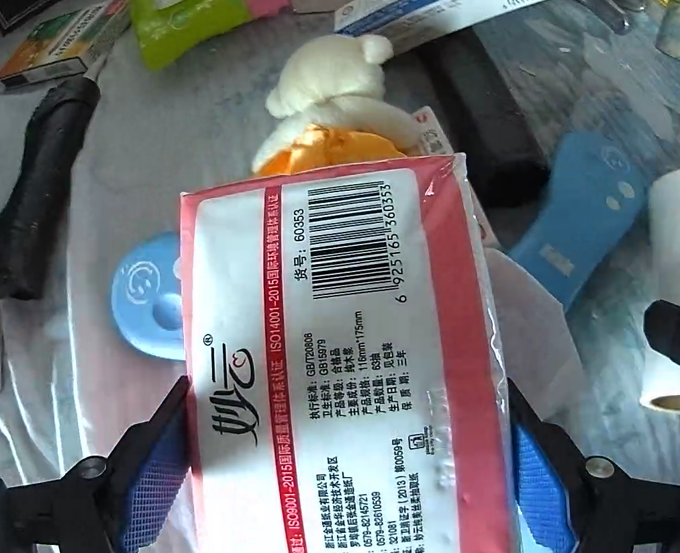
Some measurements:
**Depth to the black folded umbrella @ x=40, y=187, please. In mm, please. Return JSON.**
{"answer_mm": 178}

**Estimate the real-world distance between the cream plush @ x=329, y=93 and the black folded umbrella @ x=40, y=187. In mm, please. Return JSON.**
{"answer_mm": 162}

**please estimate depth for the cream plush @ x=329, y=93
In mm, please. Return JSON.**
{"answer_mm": 160}

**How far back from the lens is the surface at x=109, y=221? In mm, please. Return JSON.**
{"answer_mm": 182}

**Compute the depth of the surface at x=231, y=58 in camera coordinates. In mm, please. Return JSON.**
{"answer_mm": 230}

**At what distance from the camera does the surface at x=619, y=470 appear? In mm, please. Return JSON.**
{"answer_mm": 64}

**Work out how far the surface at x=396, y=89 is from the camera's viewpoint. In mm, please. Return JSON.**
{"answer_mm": 205}

